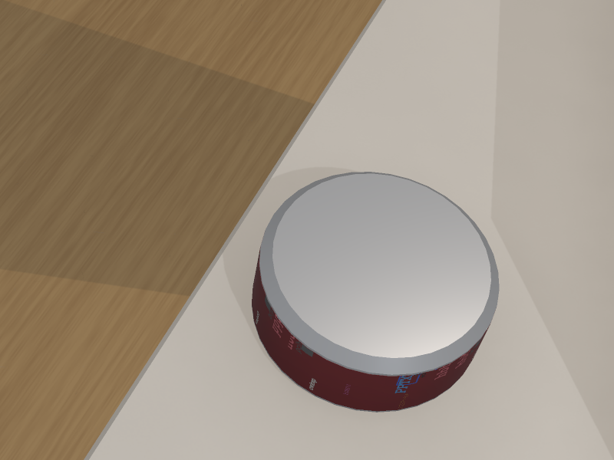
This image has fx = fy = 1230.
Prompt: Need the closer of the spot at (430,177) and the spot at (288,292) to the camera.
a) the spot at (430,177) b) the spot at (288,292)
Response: b)

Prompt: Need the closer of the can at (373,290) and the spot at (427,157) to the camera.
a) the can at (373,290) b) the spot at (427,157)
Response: a)

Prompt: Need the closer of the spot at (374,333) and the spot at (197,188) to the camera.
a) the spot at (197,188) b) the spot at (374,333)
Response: b)

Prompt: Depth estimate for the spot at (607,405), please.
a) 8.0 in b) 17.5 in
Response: b)

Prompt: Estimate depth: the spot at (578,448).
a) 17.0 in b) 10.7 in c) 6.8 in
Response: a)

